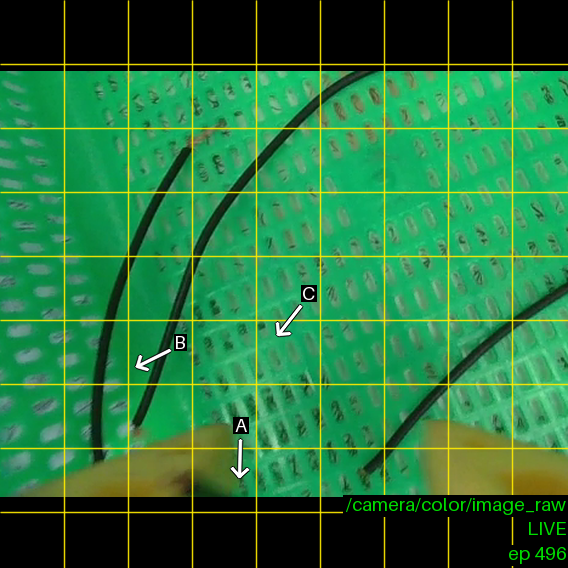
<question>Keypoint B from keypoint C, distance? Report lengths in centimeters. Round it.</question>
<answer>5 cm</answer>
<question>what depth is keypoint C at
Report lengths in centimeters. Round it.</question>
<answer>16 cm</answer>
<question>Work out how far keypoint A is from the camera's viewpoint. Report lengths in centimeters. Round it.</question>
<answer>16 cm</answer>
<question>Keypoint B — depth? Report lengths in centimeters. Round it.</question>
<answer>16 cm</answer>
